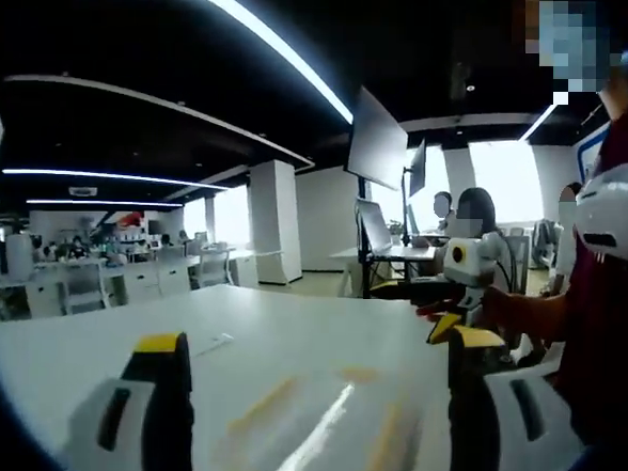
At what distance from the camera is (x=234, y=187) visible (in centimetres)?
579.7

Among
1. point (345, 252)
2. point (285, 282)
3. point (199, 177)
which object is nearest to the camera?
point (345, 252)

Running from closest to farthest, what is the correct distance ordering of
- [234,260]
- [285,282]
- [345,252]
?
[345,252]
[234,260]
[285,282]

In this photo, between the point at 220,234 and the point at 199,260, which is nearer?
the point at 199,260

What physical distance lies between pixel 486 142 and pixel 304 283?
5005 mm

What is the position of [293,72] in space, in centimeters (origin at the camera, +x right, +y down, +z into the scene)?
(-26.3, -200.6, 223.1)

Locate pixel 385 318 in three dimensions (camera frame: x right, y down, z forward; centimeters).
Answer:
(20.2, 23.9, 59.2)

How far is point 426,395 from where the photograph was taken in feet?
0.813

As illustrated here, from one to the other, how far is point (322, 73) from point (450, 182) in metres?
3.397

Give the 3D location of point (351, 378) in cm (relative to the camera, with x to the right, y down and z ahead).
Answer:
(6.7, 25.5, 33.9)

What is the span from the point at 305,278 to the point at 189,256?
2.569 m

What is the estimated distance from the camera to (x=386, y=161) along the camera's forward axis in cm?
101.3

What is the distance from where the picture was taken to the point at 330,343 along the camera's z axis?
0.488 meters

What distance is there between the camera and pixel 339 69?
2220mm

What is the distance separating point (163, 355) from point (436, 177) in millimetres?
5033

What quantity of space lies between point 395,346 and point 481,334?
1.364ft

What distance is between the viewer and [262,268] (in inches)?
172.59

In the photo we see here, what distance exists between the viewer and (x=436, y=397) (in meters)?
0.235

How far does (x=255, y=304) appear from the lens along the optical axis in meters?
0.829

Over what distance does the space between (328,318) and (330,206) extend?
467.3 cm

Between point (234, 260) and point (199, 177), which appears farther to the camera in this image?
point (199, 177)

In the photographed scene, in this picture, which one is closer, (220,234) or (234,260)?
(234,260)

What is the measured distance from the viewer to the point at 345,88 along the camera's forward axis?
2.601m
